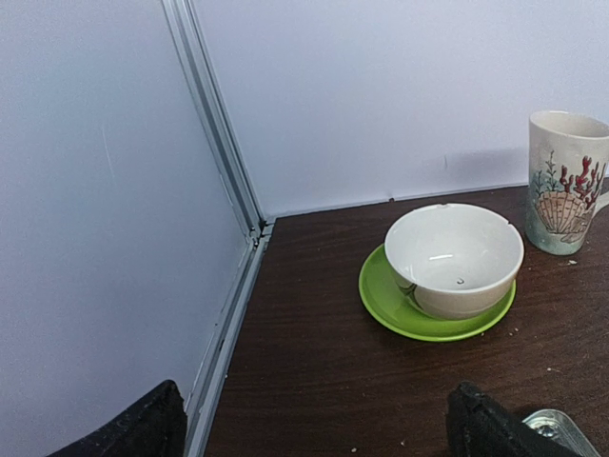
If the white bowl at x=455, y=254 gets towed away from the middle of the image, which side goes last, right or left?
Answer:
Left
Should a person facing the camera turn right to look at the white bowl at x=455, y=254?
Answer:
No
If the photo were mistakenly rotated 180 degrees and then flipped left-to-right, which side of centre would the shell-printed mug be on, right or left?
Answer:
Right
